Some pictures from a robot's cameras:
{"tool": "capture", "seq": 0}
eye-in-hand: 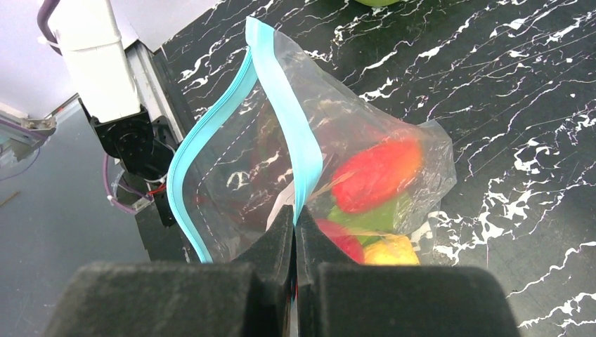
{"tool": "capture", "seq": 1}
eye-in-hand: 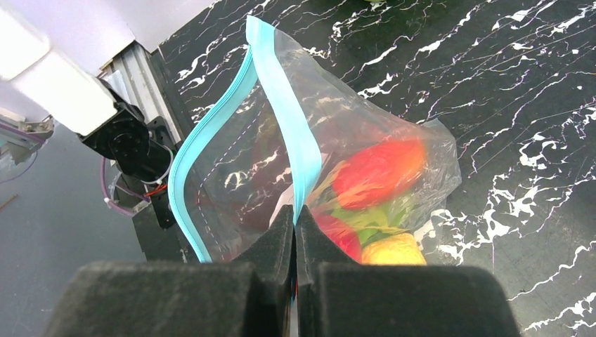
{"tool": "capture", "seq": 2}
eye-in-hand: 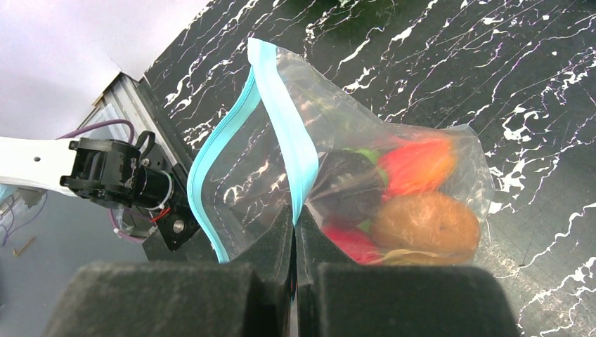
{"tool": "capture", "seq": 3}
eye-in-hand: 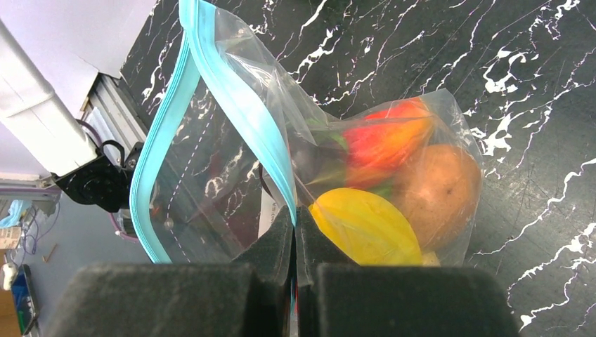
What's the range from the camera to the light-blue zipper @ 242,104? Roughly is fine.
12 centimetres.

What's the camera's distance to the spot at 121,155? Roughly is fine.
52 centimetres.

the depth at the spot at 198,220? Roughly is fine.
44 centimetres.

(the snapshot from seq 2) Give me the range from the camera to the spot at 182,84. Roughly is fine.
57 centimetres.

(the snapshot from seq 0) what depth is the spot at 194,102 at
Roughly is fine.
53 centimetres.

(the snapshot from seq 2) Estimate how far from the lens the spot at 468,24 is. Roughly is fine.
38 centimetres.

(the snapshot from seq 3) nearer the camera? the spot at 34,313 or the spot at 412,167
The spot at 412,167.

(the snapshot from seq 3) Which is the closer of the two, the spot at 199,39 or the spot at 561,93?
The spot at 199,39.

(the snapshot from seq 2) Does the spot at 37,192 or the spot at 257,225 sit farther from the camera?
The spot at 37,192.

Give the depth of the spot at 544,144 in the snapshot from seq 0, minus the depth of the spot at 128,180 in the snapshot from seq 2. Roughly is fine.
-6 centimetres.

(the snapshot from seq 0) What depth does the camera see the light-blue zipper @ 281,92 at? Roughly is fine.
13 centimetres.

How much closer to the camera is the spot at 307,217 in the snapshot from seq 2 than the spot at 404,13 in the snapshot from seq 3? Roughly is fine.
20 centimetres.

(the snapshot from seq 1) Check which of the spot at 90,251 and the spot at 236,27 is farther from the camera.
The spot at 236,27.

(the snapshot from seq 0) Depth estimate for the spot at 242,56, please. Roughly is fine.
53 centimetres.

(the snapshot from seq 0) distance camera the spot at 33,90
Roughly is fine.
61 centimetres.

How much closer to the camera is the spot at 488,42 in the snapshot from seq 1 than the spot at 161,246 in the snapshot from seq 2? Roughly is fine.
9 centimetres.

